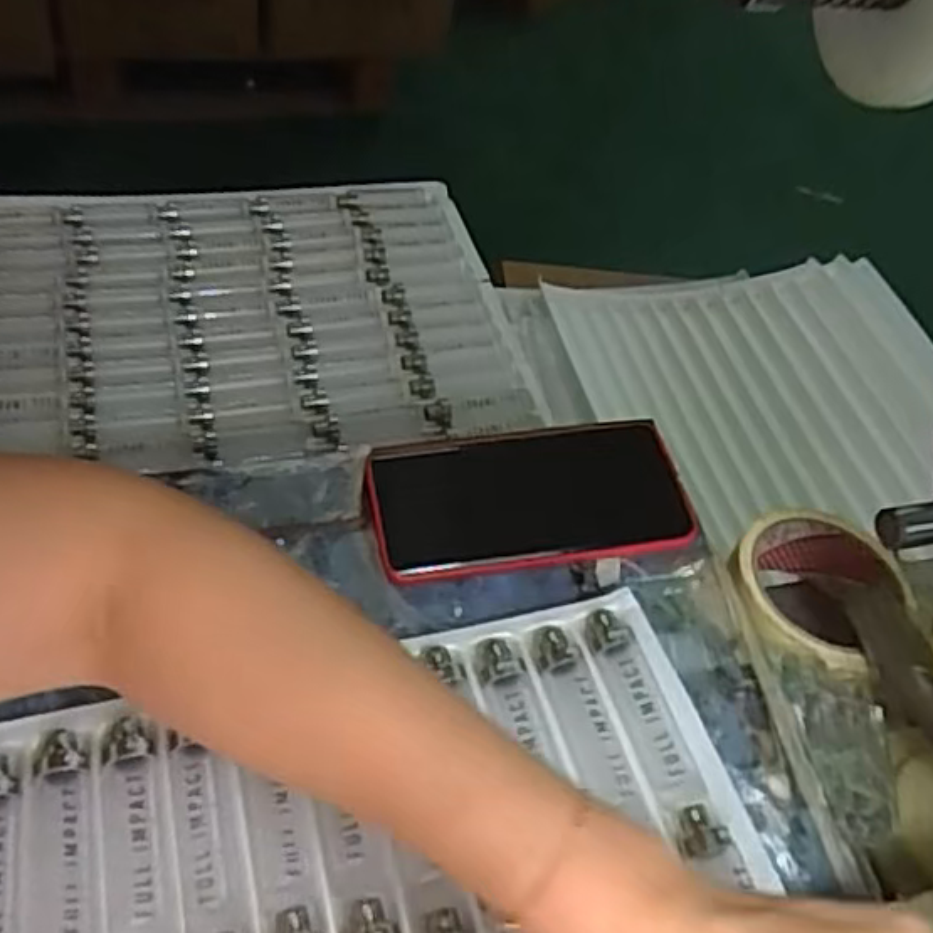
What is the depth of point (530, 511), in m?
0.489
